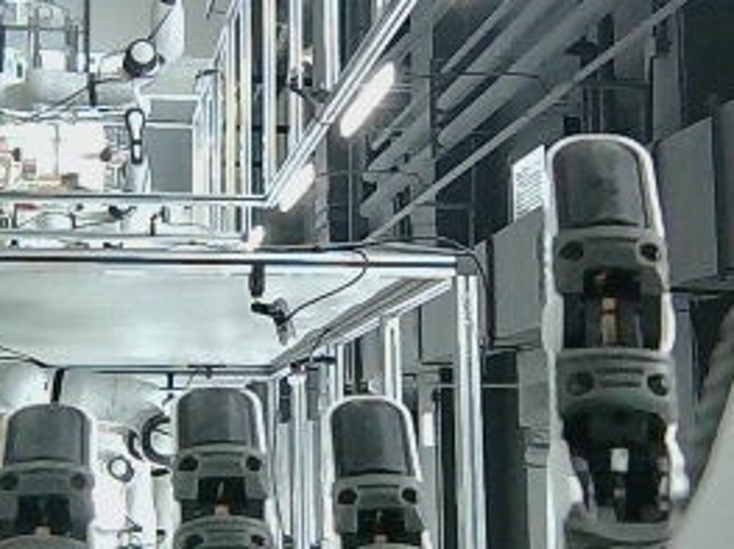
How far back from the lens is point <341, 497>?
The estimated depth of point <341, 497> from the camera is 21.9 cm.
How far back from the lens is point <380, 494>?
The estimated depth of point <380, 494> from the camera is 21.7 cm.
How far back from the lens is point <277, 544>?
The estimated depth of point <277, 544> from the camera is 21.7 cm.
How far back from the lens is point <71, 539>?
The estimated depth of point <71, 539> from the camera is 21.2 cm.
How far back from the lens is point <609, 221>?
The estimated depth of point <609, 221> from the camera is 20.1 cm.
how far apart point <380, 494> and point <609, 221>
The estimated distance from point <609, 221> to point <380, 494> is 5.9 cm.
